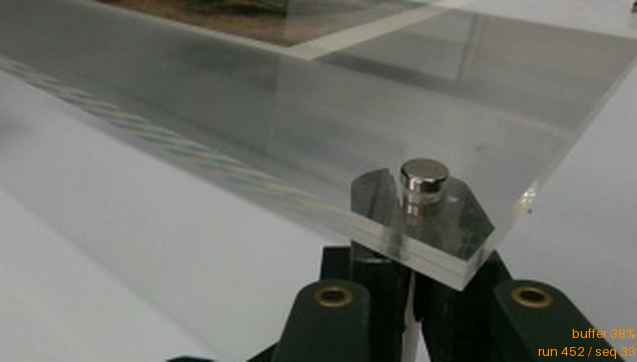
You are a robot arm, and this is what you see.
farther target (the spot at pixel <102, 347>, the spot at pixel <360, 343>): The spot at pixel <102, 347>.
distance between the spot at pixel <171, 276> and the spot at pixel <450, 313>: 5.2 in.
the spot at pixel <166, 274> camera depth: 7.1 in.
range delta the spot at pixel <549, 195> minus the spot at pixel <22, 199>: -2.7 in.
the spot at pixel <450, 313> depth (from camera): 3.0 in.
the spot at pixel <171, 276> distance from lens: 7.1 in.
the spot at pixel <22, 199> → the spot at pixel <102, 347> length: 4.1 in.
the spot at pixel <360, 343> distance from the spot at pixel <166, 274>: 5.4 in.
